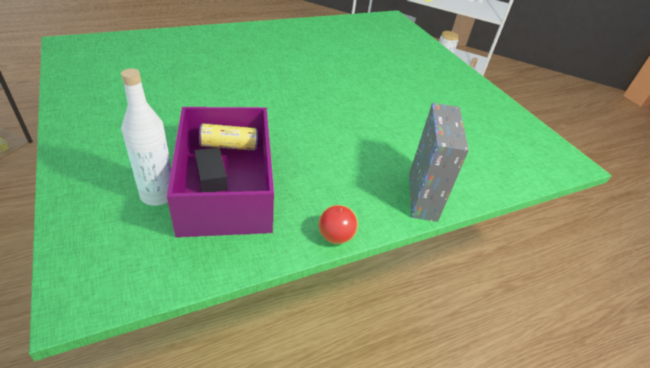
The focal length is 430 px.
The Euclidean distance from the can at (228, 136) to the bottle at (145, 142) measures 222 mm.
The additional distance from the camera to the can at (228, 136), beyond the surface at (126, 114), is 204 mm.
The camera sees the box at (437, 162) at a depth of 869 mm.
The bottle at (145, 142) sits 818 mm from the camera.
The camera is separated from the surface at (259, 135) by 1088 mm.
